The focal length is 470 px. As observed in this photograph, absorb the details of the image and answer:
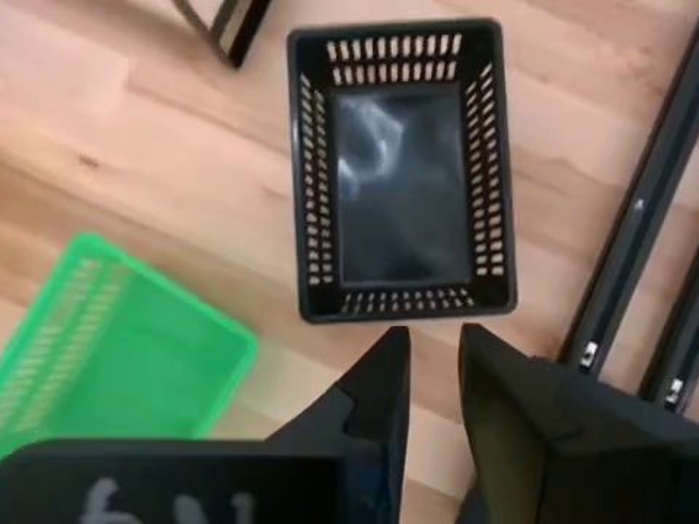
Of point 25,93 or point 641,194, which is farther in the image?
point 25,93

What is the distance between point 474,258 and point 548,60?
0.453 ft

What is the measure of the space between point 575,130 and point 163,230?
10.78 inches

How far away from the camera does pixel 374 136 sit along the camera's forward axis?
30.1 centimetres

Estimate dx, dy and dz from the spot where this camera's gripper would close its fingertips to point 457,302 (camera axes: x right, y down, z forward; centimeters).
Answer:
(4.1, 0.4, 15.6)

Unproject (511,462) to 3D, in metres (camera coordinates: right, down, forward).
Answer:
(0.025, 0.031, 0.070)

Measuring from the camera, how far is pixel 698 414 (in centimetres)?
27.9

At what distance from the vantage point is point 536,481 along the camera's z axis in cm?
6.1

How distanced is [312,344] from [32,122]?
0.230 metres

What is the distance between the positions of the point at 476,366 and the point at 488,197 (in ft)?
0.652

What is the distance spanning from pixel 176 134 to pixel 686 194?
331mm

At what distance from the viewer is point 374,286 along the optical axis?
0.300m

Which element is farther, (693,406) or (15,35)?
(15,35)

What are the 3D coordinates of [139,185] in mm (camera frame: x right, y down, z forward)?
(-134, -49, 313)

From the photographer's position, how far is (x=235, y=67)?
306mm

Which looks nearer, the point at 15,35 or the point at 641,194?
the point at 641,194

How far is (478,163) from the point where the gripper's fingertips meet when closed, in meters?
0.197

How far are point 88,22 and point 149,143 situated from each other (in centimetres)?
8.7

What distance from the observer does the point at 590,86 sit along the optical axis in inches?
11.46

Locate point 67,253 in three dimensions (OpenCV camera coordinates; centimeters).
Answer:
(-14.7, -0.4, 25.8)

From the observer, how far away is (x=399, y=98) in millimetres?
299

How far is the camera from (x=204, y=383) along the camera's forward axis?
0.308 meters

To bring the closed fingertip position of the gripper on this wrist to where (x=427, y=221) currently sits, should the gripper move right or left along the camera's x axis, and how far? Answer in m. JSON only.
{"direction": "right", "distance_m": 0.030}

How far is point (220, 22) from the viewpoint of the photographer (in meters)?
0.274

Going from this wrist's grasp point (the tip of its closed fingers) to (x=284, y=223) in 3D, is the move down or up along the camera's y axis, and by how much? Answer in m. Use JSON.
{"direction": "up", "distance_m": 0.044}
